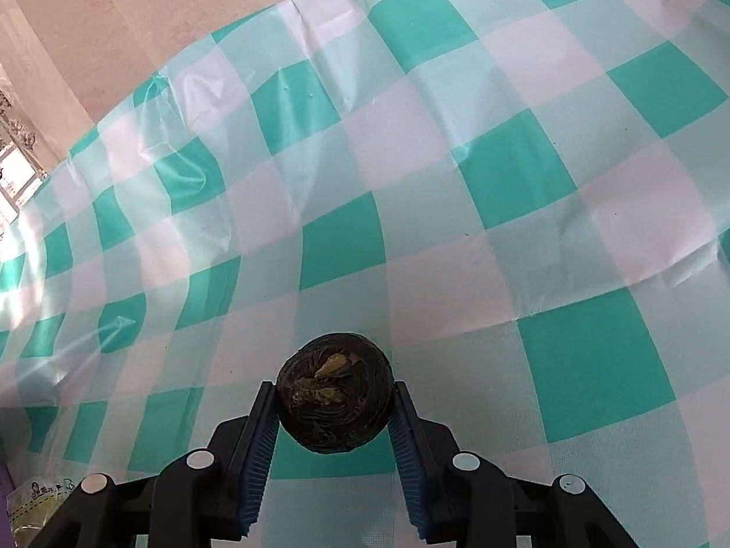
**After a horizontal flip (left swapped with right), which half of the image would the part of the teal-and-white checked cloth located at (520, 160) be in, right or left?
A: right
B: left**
B

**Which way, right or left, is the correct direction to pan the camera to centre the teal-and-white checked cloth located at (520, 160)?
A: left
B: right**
B

